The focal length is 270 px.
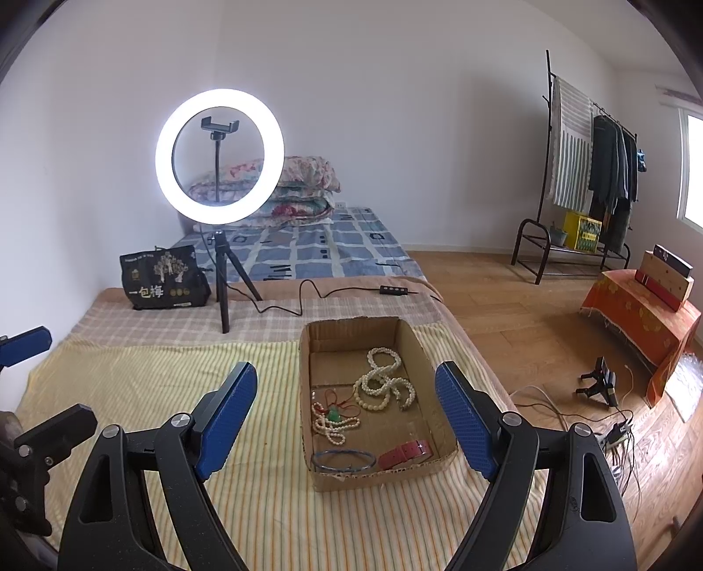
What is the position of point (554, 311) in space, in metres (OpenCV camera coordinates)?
(1.168, 0.109, 1.183)

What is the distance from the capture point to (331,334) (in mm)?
448

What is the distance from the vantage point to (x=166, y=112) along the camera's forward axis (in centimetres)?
80.5

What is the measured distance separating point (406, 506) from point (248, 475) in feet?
0.621

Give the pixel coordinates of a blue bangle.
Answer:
[343,459]

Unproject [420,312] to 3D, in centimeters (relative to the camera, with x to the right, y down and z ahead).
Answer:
(16.5, 4.4, 58.3)

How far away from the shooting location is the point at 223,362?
426 mm

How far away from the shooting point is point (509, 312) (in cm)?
118.2

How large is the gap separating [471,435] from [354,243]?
1003 mm

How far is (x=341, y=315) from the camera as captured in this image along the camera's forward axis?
1.883 feet

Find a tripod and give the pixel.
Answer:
[220, 158]

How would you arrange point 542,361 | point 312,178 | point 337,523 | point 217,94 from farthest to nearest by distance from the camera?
point 312,178
point 542,361
point 217,94
point 337,523

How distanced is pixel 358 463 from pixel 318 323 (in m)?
0.230

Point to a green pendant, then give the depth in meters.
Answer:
(334, 417), 0.337 meters

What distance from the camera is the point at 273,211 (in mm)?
1199

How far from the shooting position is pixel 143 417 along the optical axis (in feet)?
0.977

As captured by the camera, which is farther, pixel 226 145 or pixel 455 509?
pixel 226 145

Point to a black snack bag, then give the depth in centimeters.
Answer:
[163, 277], 54.1 centimeters

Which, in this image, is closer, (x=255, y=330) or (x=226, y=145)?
(x=255, y=330)

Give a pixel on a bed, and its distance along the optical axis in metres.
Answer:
(308,246), 1.004 metres

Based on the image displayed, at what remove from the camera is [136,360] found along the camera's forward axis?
15.68 inches

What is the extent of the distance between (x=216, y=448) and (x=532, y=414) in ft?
3.048

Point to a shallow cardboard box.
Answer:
(308,439)
